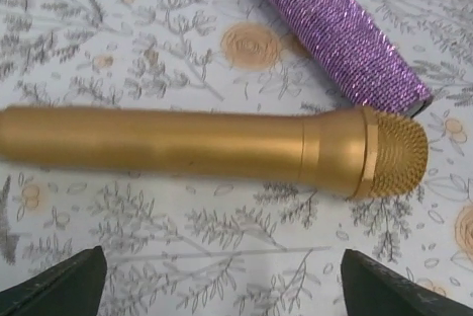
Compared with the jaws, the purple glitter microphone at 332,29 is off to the right.
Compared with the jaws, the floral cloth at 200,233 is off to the left.
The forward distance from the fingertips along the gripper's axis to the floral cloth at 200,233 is 5.6 centimeters.
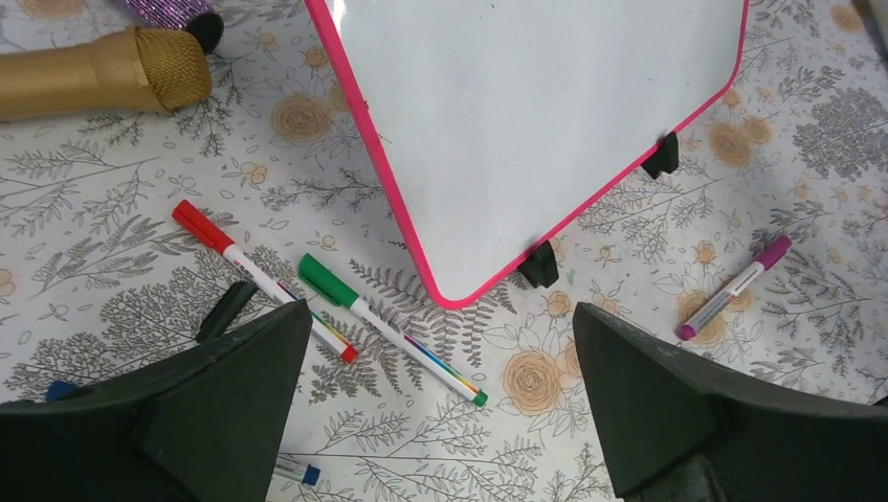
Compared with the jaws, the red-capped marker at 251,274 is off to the left.
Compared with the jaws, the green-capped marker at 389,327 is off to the left.
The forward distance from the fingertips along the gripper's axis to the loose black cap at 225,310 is 5.9 centimeters.
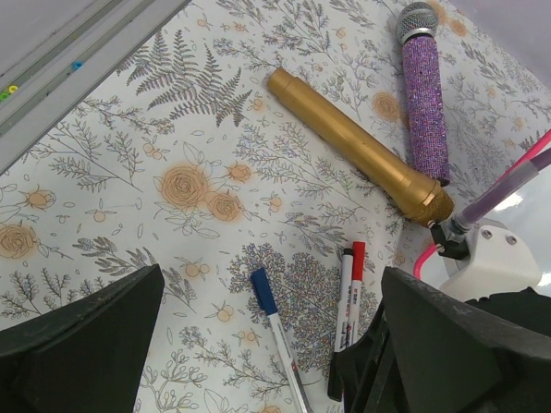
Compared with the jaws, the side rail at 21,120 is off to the left.
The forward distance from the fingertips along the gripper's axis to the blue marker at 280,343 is 6.1 centimeters.
